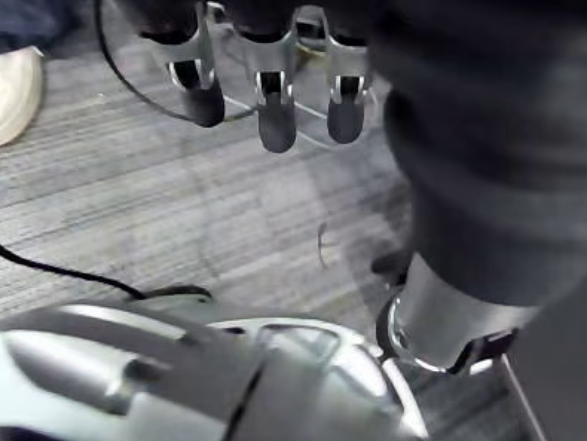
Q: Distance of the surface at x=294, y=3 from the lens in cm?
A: approx. 8.0 centimetres
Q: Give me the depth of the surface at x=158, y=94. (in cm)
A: approx. 63.4 centimetres
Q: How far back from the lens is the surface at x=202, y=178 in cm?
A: approx. 62.0 centimetres
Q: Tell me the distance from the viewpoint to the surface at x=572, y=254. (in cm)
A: approx. 7.8 centimetres
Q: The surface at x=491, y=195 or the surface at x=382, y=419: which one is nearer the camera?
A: the surface at x=491, y=195
